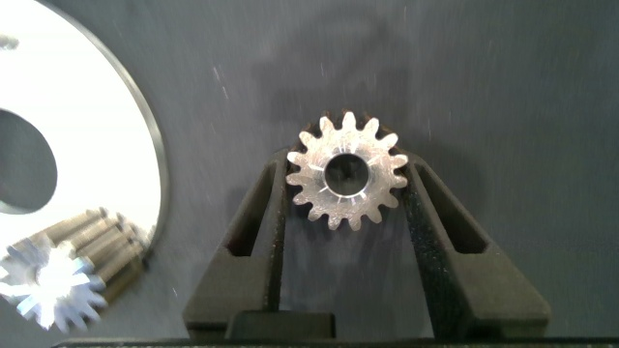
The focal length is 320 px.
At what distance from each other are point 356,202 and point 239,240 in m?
0.045

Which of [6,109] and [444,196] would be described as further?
[6,109]

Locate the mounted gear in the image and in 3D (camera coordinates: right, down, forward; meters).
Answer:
(58,275), at (-0.097, 0.039, 0.119)

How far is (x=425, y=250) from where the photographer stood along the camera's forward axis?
0.303ft

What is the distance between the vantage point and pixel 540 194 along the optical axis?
5.05 inches

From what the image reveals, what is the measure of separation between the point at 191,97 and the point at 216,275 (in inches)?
3.26

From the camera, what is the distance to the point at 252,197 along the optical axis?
0.315ft

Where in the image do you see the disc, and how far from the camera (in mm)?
(97,115), 126 mm

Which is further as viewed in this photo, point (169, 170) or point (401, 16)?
point (169, 170)

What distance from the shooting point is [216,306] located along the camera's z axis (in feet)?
0.215

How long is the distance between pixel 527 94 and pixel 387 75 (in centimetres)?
5.3

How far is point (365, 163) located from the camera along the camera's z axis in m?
0.117

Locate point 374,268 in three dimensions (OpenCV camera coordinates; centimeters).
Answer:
(2.8, 4.3, 14.4)

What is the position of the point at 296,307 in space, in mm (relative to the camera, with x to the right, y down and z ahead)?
(-9, 65, 154)

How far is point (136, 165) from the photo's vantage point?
0.131 meters

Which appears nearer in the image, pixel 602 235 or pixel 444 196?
pixel 444 196

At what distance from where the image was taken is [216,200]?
0.460 ft

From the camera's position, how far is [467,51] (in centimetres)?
11.5

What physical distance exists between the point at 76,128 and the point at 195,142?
0.048 m
